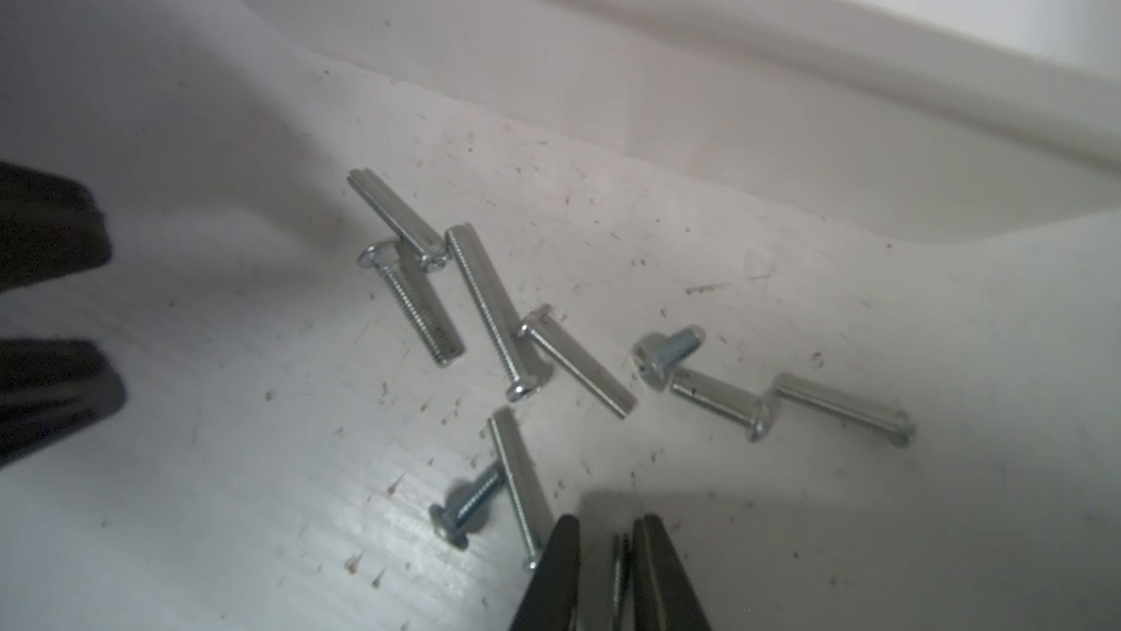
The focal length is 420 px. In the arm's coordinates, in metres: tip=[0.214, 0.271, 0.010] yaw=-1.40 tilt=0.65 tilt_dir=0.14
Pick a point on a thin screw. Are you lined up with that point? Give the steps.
Thin screw: pixel (617, 574)
Spot straight below the gripper: (605, 530)
Gap right in the image ≈ 0.003 m
Gap up in the image ≈ -0.009 m
Image right, in the arm's axes = (cos(yaw), sin(yaw)) = (cos(-1.40), sin(-1.40)) = (0.170, -0.985)
Image up, in the arm's axes = (-sin(yaw), cos(yaw)) = (0.985, 0.170)
Move = gap right × image right + gap up × image up = 0.003 × (0.170, -0.985) + (-0.009) × (0.985, 0.170) = (-0.008, -0.004) m
Goal = tip + move = (0.214, 0.271) + (-0.008, -0.004) = (0.206, 0.267) m
Distance to move = √((-0.008)² + (-0.004)²) = 0.009 m
Lined up (within 0.02 m)? 0.009 < 0.02, so yes
